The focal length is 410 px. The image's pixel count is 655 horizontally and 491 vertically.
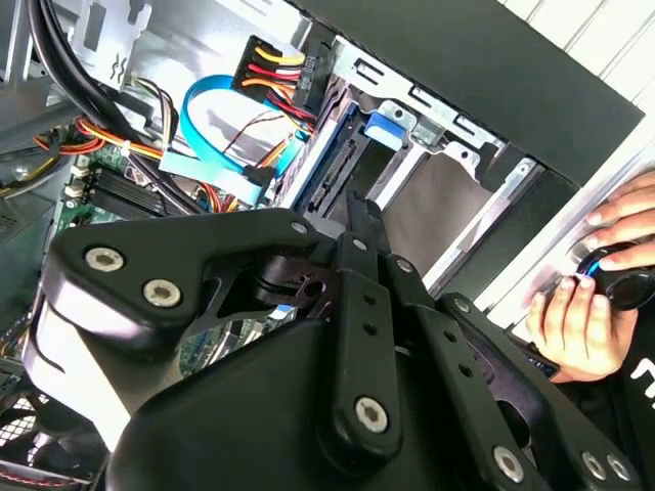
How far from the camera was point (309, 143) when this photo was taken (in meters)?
0.22

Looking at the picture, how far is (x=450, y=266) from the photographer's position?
0.653ft

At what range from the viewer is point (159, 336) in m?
0.07

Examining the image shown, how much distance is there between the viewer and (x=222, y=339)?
34.1cm

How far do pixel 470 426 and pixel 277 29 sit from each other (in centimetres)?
14.0

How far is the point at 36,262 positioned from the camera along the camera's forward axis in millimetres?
379

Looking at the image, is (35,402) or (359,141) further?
(35,402)

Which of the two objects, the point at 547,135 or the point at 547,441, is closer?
the point at 547,441

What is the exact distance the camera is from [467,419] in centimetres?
7.2

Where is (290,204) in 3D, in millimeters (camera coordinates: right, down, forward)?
(-18, -20, 205)

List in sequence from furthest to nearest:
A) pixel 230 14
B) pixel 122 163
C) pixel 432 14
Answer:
pixel 122 163, pixel 230 14, pixel 432 14

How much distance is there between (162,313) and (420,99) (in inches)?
5.12

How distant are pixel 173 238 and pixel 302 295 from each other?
0.04m

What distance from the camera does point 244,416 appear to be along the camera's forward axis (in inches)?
2.44

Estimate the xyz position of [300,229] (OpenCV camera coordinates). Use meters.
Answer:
(-0.008, -0.004, 0.117)

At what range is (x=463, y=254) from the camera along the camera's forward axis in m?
0.20

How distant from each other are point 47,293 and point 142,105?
0.29 metres

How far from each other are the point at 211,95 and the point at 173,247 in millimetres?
270

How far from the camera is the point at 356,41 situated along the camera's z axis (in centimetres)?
14.3

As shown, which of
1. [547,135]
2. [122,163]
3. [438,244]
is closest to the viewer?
[547,135]

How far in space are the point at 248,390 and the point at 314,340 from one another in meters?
0.02

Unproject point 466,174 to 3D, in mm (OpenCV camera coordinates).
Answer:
(87, -43, 252)

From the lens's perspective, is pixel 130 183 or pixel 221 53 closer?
pixel 221 53
